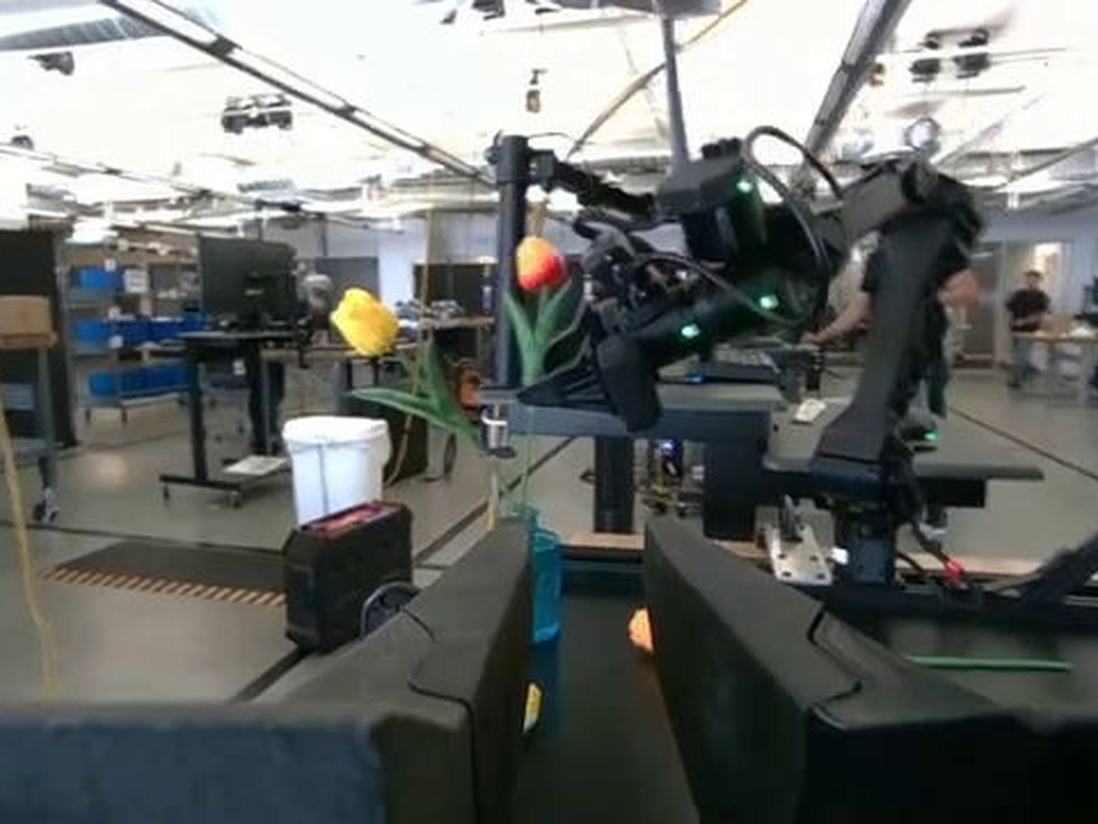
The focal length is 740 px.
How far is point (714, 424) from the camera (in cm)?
104.9
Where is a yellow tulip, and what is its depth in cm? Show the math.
Position in the image: (367, 321)
Endpoints: (341, 299), (392, 349)
Size in pixels = √((392 - 341)² + (349 - 299)²) = 71 px
Physical size ≈ 4.7 cm
Depth = focal length × physical size / size in pixels = 740 × 4.7 / 71 = 49.0 cm
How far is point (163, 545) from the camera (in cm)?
341.3
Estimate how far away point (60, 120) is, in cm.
506.5
